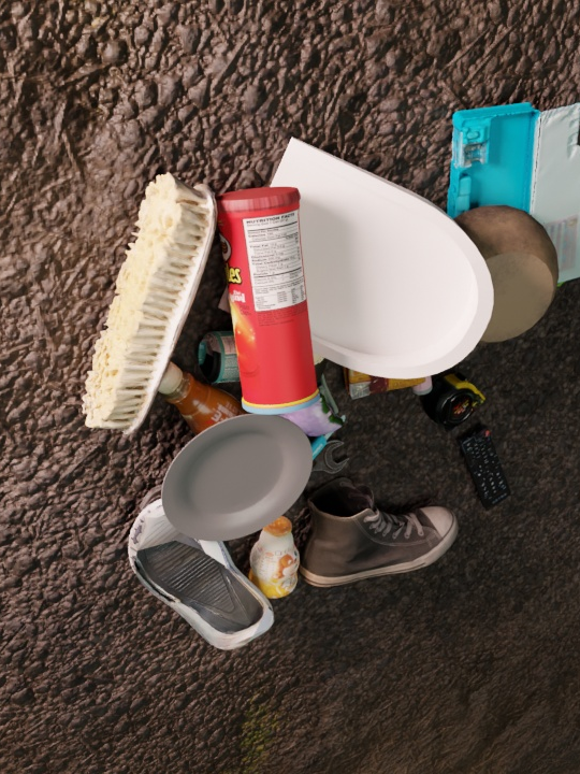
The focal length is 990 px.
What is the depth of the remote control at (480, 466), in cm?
138.4
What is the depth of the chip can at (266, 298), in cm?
98.2
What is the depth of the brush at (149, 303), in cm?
96.0
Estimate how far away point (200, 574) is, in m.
1.159
